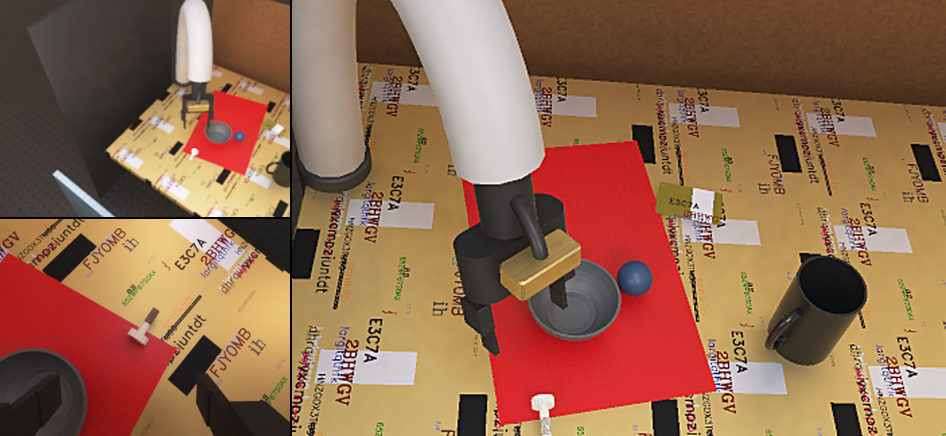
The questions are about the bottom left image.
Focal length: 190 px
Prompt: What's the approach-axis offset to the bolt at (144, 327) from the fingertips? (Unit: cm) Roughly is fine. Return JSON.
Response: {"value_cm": 10}

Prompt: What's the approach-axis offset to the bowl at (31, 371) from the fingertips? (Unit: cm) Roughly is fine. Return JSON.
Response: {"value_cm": 9}

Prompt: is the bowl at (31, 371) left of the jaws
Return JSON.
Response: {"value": true}

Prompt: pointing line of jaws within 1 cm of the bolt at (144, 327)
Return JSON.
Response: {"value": false}

